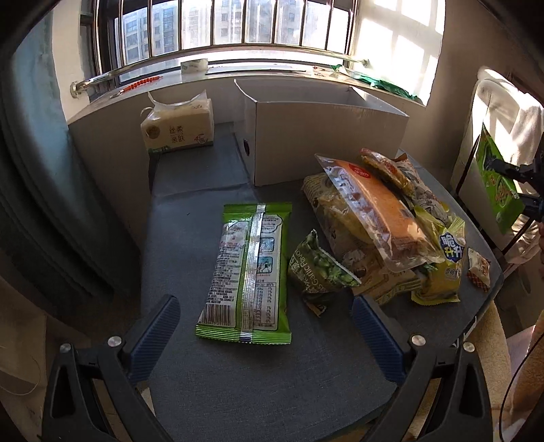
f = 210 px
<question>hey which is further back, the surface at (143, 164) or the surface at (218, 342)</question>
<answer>the surface at (143, 164)</answer>
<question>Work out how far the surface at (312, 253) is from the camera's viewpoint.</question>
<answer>approx. 6.6 inches</answer>
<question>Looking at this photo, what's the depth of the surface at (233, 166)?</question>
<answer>approx. 12.3 inches</answer>
